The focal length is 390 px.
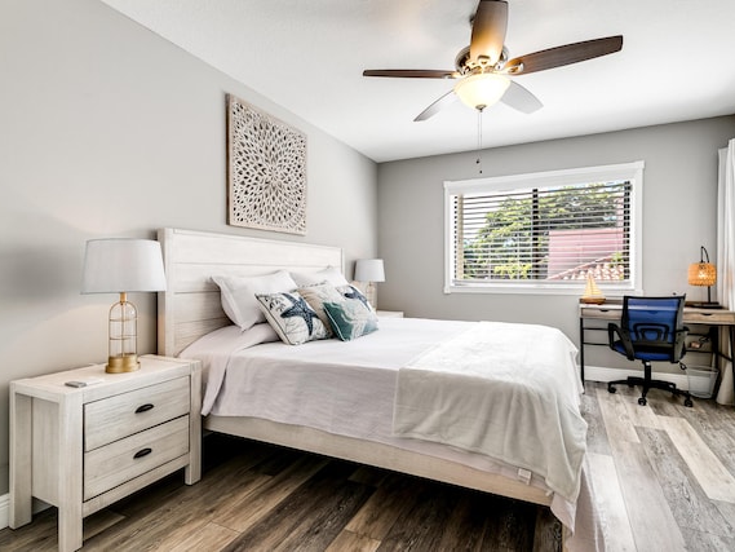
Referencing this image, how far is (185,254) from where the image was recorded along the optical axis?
247 cm

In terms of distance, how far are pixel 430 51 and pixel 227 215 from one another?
1.77 meters

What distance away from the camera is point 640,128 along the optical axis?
12.4 ft

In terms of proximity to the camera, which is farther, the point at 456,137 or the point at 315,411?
the point at 456,137

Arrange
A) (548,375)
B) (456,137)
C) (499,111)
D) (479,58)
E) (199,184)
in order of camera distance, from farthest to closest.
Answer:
(456,137)
(499,111)
(199,184)
(479,58)
(548,375)

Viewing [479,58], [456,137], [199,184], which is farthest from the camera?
[456,137]

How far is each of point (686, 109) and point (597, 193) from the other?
973 mm

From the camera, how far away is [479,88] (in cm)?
202

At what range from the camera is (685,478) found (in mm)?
2038

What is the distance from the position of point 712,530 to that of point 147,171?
3.32 m

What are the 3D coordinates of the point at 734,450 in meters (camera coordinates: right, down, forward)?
(2.27, 1.08, 2.37)

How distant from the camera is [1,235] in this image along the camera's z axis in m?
1.76

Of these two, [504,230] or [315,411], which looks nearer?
[315,411]

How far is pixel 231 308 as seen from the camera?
8.25 feet

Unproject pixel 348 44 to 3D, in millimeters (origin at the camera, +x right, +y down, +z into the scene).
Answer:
(-117, -1436, 2450)

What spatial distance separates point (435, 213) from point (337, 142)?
143 centimetres

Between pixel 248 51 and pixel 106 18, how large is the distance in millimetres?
755

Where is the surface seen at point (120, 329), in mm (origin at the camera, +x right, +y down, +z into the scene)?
(-1325, 285, 2159)

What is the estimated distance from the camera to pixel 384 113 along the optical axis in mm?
3474

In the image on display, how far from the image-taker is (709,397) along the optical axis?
3409 millimetres

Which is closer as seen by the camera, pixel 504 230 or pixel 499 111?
pixel 499 111

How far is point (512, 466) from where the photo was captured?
148cm

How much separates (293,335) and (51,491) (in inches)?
49.2
